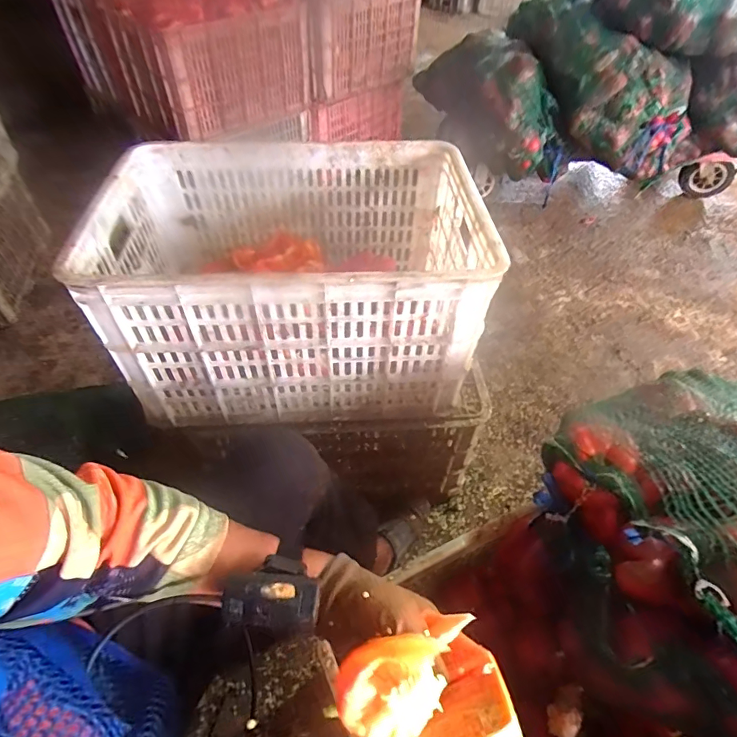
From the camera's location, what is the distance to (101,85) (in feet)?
4.334

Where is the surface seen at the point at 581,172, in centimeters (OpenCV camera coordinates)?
(92.1, -84.4, 192.2)

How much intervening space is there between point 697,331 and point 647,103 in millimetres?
670

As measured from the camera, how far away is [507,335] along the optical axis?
1241mm

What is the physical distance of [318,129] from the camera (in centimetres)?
168.0

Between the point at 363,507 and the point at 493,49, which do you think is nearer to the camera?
the point at 363,507

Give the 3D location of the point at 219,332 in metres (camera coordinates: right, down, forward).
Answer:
(-0.182, -0.044, 0.544)

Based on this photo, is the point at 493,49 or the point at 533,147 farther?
the point at 493,49

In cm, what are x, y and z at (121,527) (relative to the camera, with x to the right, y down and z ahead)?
(-17.7, 11.4, 31.9)

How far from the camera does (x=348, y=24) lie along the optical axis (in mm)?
1695

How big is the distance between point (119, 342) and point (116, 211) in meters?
0.194

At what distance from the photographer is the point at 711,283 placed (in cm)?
141.4

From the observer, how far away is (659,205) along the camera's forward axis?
181.4cm

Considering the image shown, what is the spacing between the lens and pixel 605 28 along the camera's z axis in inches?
52.78

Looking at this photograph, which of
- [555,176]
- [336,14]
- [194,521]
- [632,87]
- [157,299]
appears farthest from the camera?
[336,14]

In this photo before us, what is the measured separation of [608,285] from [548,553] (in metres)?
1.114

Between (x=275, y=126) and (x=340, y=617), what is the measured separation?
155.0cm

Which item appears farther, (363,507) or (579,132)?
(579,132)

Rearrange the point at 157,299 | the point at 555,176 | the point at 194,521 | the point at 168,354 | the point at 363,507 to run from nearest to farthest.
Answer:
the point at 194,521 → the point at 157,299 → the point at 168,354 → the point at 363,507 → the point at 555,176

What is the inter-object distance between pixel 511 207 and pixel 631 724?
61.11 inches

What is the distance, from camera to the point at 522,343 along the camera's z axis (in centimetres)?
121.5

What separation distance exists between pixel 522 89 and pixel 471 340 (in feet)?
3.853

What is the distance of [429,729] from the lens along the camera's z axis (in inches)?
12.54
